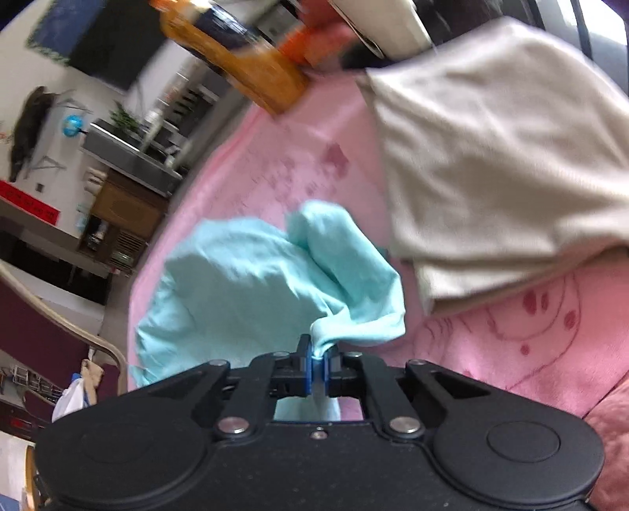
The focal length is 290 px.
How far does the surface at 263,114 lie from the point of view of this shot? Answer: 47.5 cm
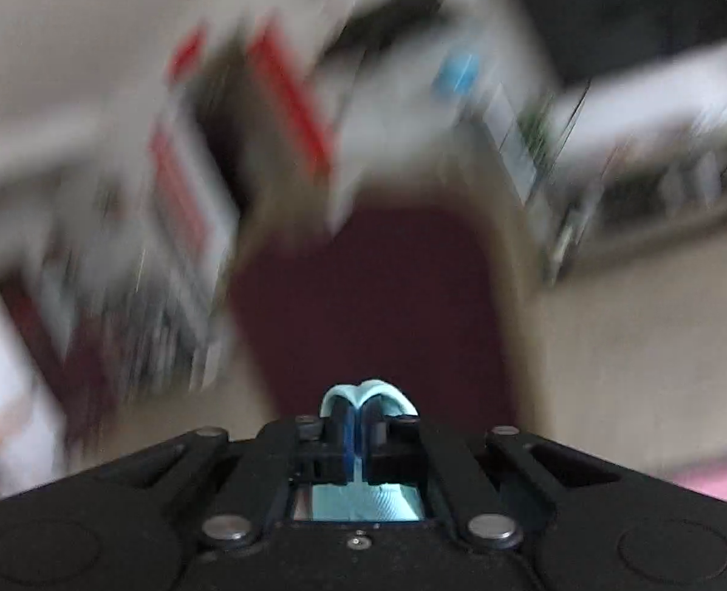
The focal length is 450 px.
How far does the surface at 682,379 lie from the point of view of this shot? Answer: 108.4 cm
